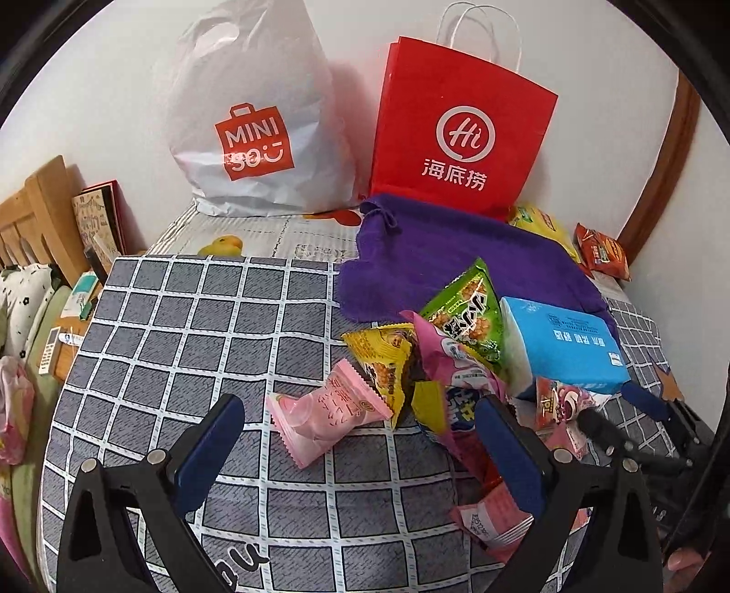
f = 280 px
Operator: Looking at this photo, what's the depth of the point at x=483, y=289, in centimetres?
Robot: Measured from the camera, the point at x=483, y=289 is 20.1 centimeters away.
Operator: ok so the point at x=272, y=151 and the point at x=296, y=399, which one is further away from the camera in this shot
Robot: Between the point at x=272, y=151 and the point at x=296, y=399, the one lying at greater depth is the point at x=272, y=151.
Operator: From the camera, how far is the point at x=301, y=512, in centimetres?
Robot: From the viewpoint of this photo, the point at x=301, y=512 is 13.7 centimeters away.
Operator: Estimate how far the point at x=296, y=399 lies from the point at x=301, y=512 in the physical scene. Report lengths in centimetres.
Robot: As the crow flies, the point at x=301, y=512 to the point at x=296, y=399 is 7.4 centimeters.
